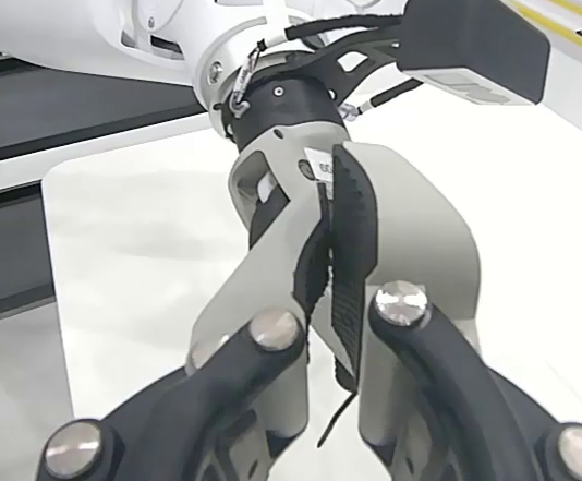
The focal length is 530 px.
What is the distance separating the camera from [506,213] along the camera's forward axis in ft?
1.62

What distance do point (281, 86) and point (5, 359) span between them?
901mm

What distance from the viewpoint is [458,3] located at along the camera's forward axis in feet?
0.58

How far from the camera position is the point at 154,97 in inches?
35.94

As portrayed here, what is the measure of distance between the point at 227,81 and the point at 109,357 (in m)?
0.22

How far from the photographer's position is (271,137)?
235mm

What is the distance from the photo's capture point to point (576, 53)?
1838 mm

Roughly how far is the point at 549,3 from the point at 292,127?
7.206 feet

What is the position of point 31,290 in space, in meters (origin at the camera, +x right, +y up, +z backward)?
(-0.453, -0.085, -1.001)

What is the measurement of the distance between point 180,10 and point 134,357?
23.3 cm

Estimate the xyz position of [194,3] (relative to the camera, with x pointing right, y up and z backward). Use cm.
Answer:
(-5.5, 12.5, -27.7)

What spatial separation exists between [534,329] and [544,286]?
0.154 feet

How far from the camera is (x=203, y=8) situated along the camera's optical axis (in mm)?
275

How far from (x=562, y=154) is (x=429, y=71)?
0.43 metres

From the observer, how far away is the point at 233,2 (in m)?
0.28

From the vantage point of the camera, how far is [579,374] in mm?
385

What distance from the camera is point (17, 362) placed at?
3.205 ft

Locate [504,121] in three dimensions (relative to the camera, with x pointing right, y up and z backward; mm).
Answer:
(243, 133, -590)
